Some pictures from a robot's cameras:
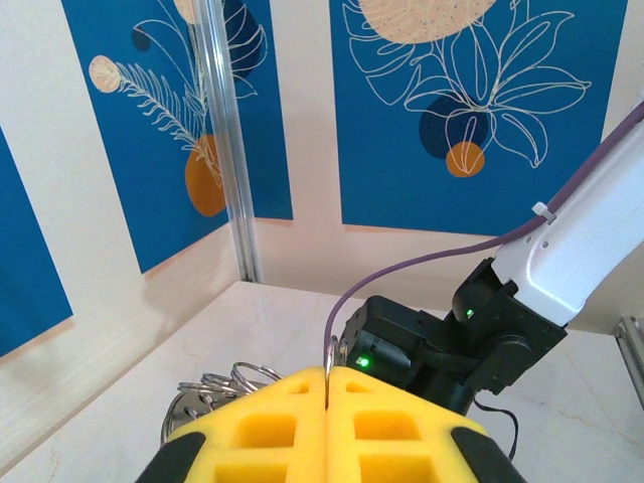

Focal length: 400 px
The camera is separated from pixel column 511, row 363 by 29.0 centimetres.
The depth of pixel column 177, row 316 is 73.9 centimetres.
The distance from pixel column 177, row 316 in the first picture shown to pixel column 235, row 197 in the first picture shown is 27.4 centimetres.
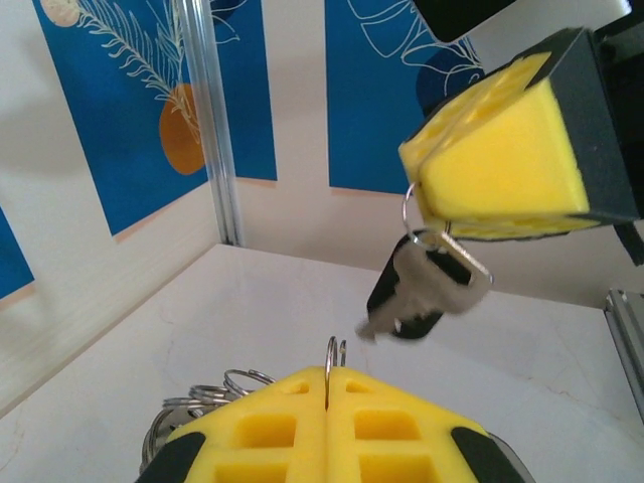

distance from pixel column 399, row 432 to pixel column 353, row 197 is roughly 68.6 centimetres
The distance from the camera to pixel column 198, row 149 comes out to 76.7 centimetres.
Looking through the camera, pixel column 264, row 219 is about 84.8 centimetres away.
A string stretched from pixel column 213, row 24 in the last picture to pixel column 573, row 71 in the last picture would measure 72.5 centimetres.
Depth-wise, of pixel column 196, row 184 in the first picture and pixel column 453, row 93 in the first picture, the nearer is pixel column 453, row 93 in the first picture.
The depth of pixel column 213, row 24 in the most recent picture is 69.2 centimetres.
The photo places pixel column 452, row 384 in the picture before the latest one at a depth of 32.2 centimetres.
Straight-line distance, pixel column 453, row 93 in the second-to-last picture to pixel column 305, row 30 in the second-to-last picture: 27.8 centimetres.
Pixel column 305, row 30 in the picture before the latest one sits 68.3 centimetres from the camera.
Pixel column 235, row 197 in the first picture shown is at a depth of 85.0 centimetres.
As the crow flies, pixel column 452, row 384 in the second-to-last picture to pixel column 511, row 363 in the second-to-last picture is 5.3 centimetres.
